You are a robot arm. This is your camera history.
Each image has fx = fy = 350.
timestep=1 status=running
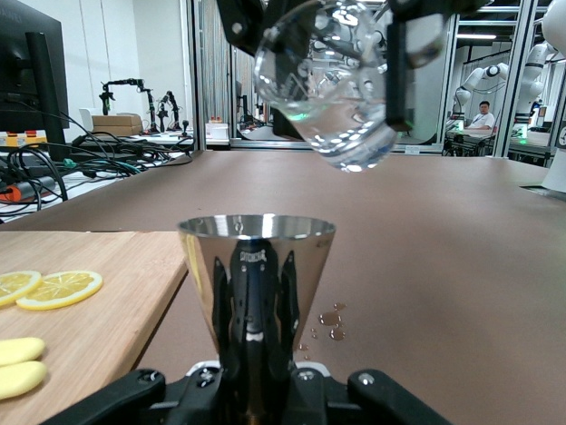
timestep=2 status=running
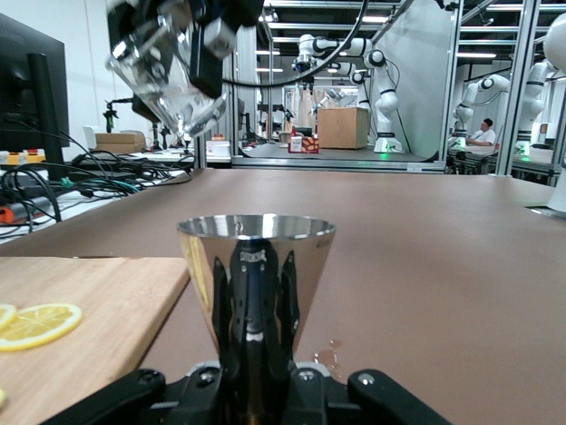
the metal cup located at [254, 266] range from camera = 10.0cm
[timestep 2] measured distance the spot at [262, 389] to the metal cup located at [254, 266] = 3.9cm
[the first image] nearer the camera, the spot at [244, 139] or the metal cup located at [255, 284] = the metal cup located at [255, 284]
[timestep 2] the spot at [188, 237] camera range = 10.5cm
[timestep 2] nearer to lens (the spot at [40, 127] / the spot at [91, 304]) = the spot at [91, 304]
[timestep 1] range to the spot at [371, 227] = 50.0cm
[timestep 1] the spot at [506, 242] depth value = 45.0cm
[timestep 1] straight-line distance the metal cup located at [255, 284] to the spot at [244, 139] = 194.3cm
